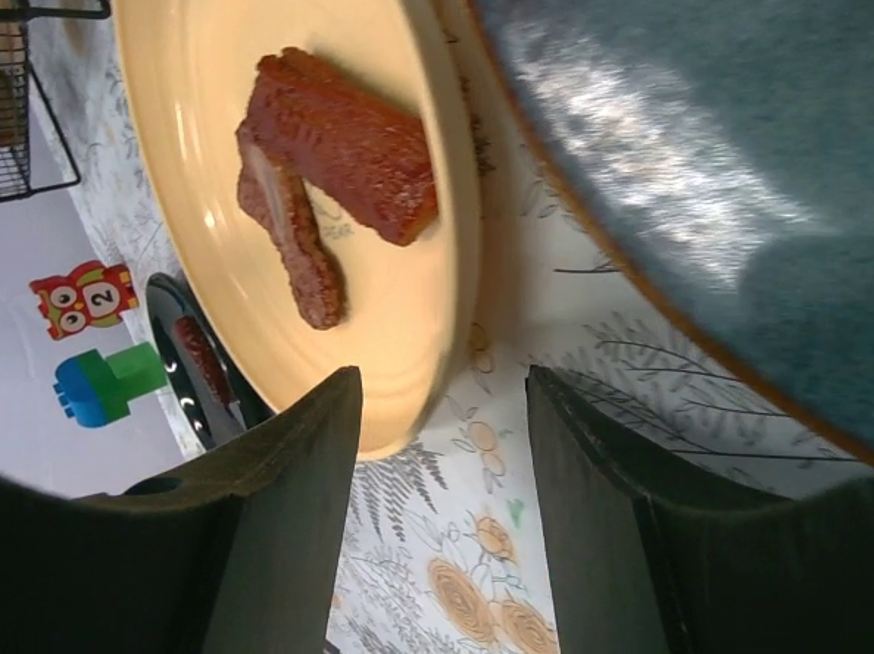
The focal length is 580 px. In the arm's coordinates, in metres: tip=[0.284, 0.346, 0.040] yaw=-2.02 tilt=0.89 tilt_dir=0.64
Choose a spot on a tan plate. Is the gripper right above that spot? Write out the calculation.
Tan plate: pixel (199, 11)
Going straight down, the gripper lands at: (443, 381)
Gap right in the picture ≈ -0.151 m
Gap up in the picture ≈ 0.083 m
Picture right, in the arm's axes = (cos(yaw), sin(yaw)) = (cos(-2.02), sin(-2.02)) = (-0.434, -0.901)
Picture up, in the arm's axes = (-sin(yaw), cos(yaw)) = (0.901, -0.434)
Move = gap right × picture right + gap up × picture up = -0.151 × (-0.434, -0.901) + 0.083 × (0.901, -0.434) = (0.140, 0.100) m
Target = tip + move = (0.284, 0.346) + (0.140, 0.100) = (0.424, 0.446) m
Distance to move = √(0.140² + 0.100²) = 0.172 m
Lined up (within 0.02 m)? 0.172 ≥ 0.02, so no
